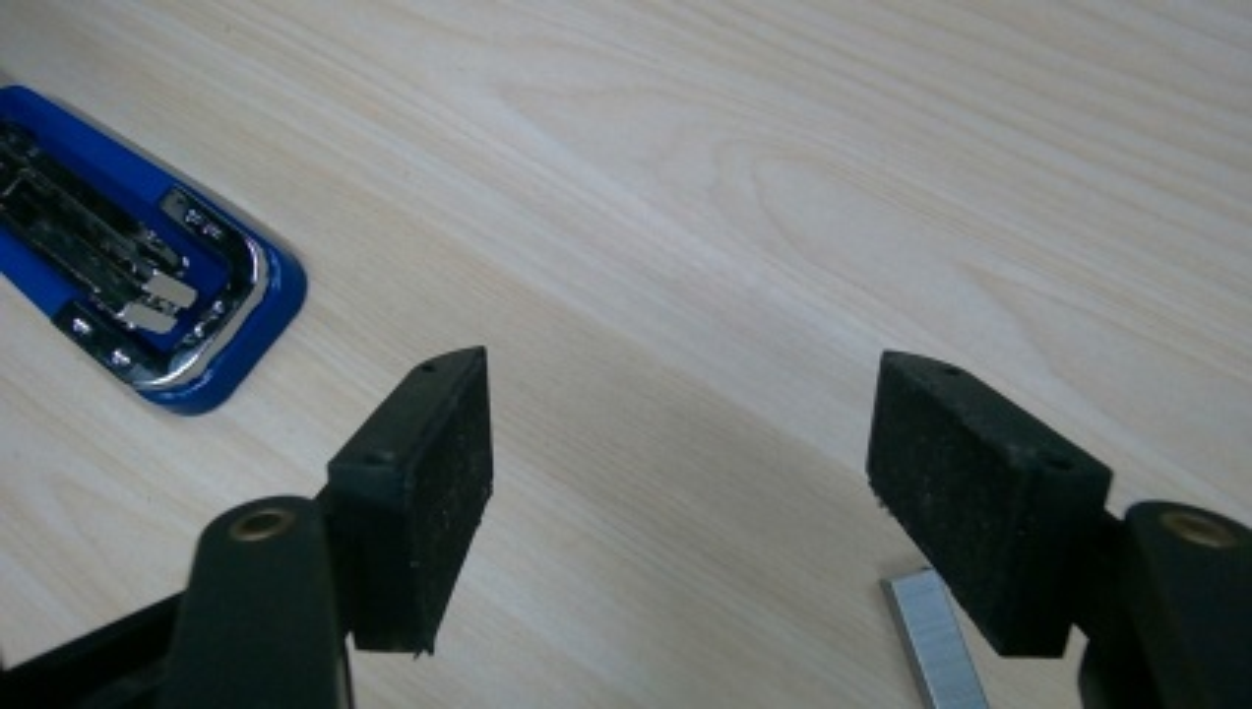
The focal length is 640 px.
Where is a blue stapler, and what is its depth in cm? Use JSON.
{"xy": [166, 288], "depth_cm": 18.5}
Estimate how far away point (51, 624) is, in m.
0.18
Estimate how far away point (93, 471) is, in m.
0.19
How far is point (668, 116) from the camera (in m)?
0.21
